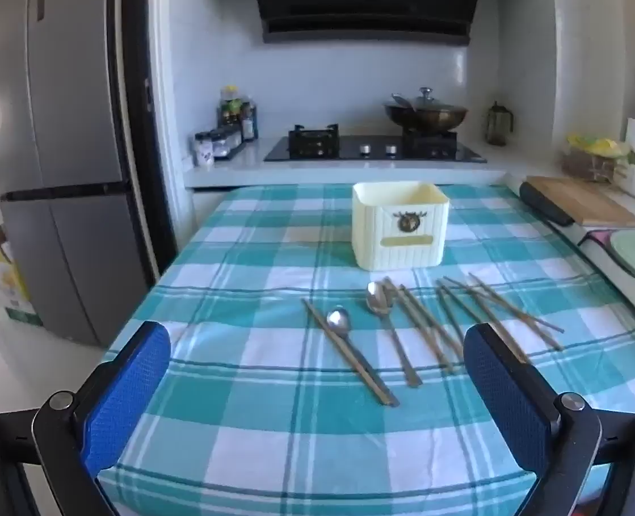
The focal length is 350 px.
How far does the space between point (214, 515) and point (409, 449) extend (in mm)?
203

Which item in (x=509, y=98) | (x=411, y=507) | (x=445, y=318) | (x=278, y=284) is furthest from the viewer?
(x=509, y=98)

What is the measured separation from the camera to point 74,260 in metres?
1.176

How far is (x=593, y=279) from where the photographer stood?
533 millimetres

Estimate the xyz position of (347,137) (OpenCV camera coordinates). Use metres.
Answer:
(0.130, -0.514, 1.435)

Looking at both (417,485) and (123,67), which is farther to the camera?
(123,67)

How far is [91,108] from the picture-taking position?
881 mm

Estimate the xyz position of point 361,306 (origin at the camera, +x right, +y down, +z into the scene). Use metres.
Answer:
(0.068, 0.076, 0.542)

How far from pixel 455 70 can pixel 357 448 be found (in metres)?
1.555

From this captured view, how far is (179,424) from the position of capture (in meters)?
0.345

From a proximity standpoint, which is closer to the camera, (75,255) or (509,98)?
(75,255)

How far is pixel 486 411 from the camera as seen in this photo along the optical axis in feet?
1.127

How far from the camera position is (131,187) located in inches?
39.81

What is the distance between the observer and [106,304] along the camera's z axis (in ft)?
4.144

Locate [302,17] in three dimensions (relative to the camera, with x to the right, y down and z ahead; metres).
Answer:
(-0.058, -0.948, 1.154)

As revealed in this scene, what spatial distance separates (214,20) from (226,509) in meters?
1.537

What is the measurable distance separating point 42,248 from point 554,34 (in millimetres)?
2163

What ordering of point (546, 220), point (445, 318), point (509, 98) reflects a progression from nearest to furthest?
point (445, 318) < point (546, 220) < point (509, 98)

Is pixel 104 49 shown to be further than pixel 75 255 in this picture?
No

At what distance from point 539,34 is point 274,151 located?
3.636ft

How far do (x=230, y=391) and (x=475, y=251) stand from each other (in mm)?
536

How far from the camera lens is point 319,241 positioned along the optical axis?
0.733m

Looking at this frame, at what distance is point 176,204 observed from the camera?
1.031 m
